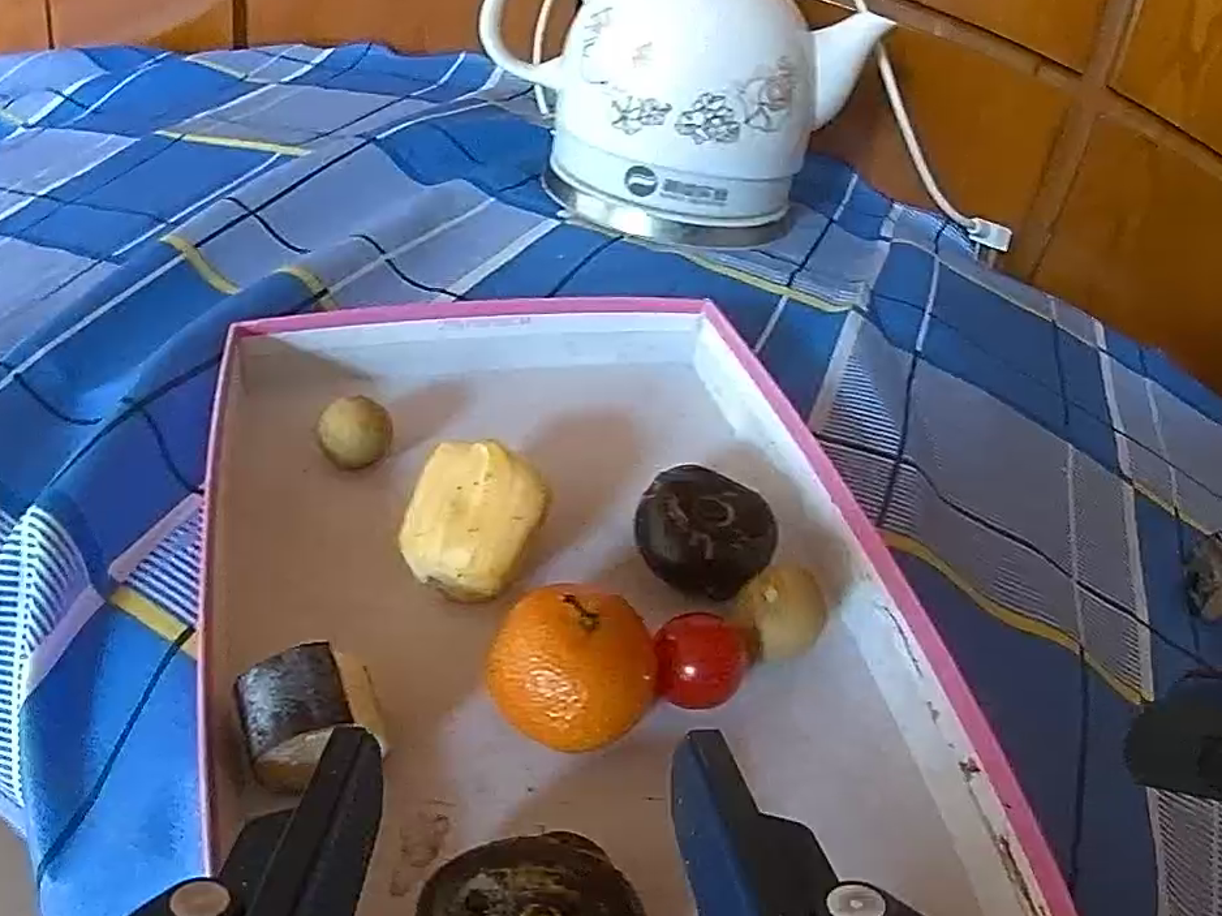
In image coordinates where y increases downward, which object has the smaller y value: the white kettle near [692, 84] or the yellow chunk near [474, 507]?
=> the white kettle
Which of the yellow chunk near [474, 507] or the white kettle near [692, 84] would a right-to-left scan of the image pass over second?
=> the yellow chunk
To slide the yellow chunk near [474, 507] away from the white kettle near [692, 84], which way do I push it, left or right, from the camera's view?
=> left
If the camera's near clipping plane were pushed steadily outward, which of the white kettle near [692, 84] or the yellow chunk near [474, 507] would get clipped first?
=> the yellow chunk
In a camera frame with z pointing forward, is the z-offset from the yellow chunk near [474, 507] to the white kettle near [692, 84] negative or positive?
=> positive
